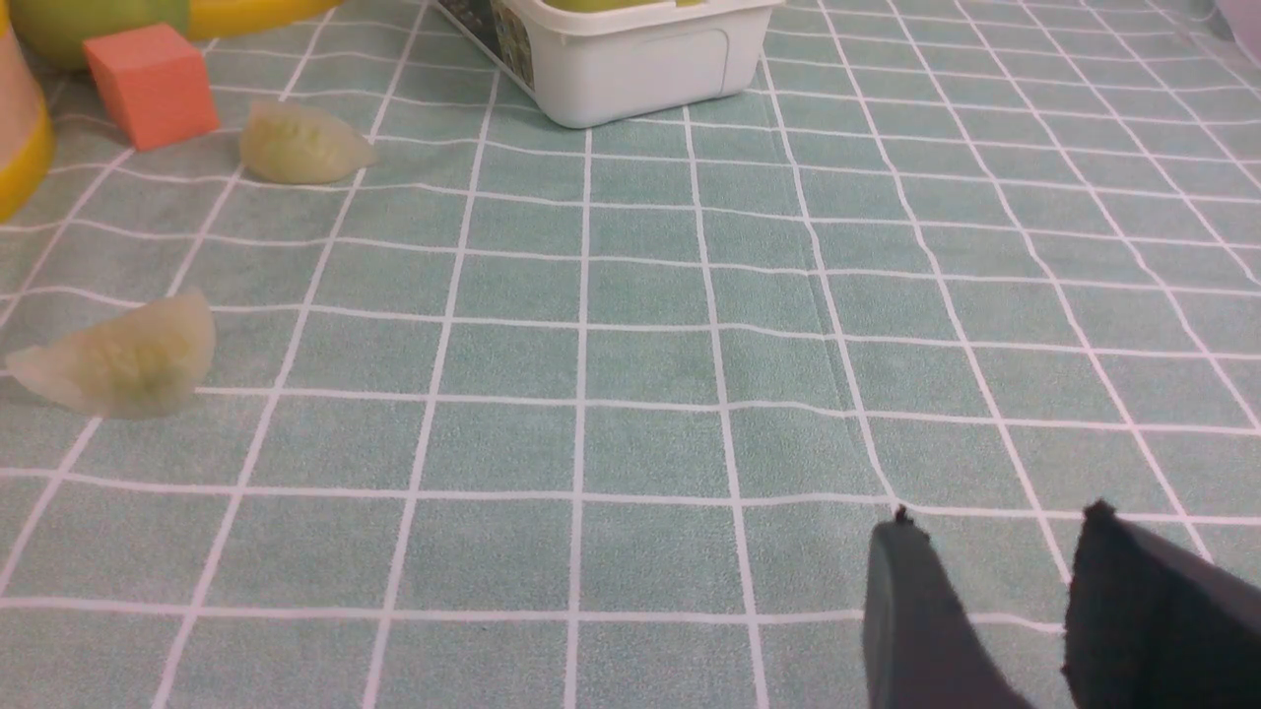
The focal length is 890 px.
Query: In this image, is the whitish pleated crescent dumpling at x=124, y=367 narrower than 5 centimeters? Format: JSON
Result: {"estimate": true}
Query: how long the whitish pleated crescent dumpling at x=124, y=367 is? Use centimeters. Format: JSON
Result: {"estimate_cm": 5.4}
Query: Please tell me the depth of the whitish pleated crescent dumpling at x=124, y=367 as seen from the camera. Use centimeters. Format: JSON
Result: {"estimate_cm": 27.0}
